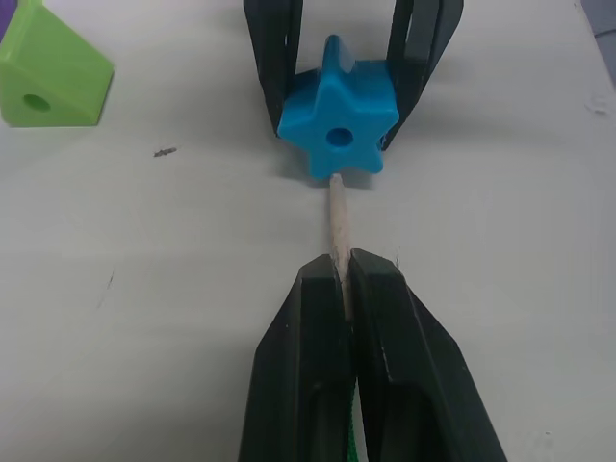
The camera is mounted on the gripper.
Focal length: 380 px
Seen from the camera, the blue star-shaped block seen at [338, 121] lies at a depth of 0.096 m.
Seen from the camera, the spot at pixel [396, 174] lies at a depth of 0.117 m.
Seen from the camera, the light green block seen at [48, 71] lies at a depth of 0.115 m.
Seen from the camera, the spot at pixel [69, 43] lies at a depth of 0.123 m.
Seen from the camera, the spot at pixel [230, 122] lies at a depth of 0.128 m.
